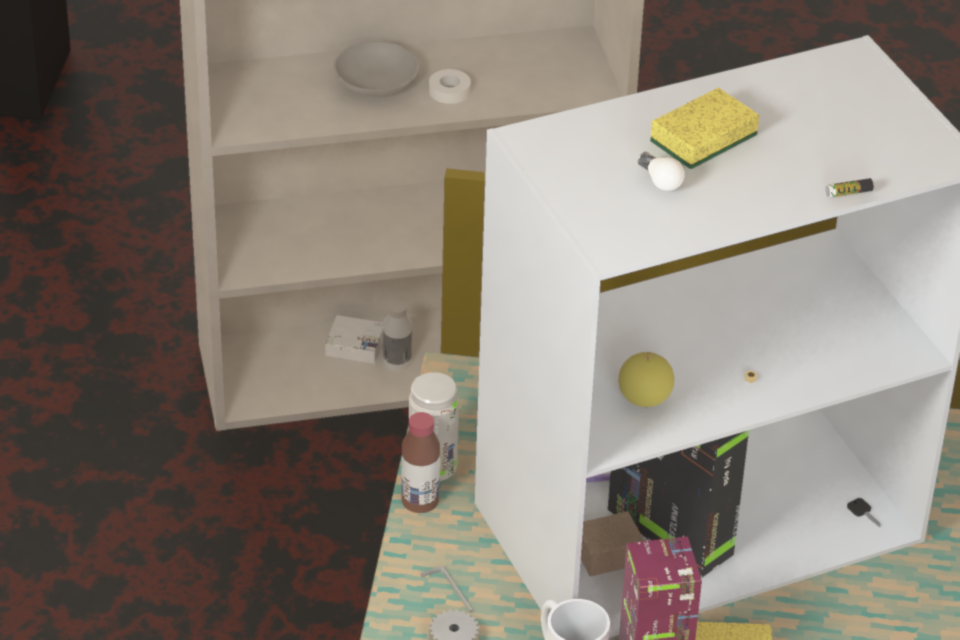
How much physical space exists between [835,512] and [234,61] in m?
1.41

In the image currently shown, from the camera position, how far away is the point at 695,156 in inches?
116.27

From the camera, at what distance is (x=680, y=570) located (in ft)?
9.93

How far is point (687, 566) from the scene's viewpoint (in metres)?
3.03

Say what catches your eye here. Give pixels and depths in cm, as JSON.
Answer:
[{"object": "bottle", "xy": [420, 465], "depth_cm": 331.3}, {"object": "sponge", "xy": [704, 128], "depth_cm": 297.1}]

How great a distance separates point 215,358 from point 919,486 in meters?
1.47

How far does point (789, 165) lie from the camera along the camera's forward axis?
2.97m

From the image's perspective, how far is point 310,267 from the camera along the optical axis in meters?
4.38

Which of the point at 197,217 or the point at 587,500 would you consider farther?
the point at 197,217

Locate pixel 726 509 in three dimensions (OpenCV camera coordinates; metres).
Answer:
(0.291, 0.224, 3.241)

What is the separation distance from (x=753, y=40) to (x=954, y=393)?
1.72 metres

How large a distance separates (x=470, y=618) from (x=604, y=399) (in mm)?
318

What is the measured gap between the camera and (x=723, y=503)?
3.23 meters

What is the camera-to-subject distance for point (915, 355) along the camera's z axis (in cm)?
317.1

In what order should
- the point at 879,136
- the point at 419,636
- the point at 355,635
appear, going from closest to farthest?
the point at 879,136
the point at 419,636
the point at 355,635

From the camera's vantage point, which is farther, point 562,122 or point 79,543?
point 79,543

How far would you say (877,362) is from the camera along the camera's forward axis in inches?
124.43

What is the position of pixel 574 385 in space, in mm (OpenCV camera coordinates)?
(102, 70, 2955)
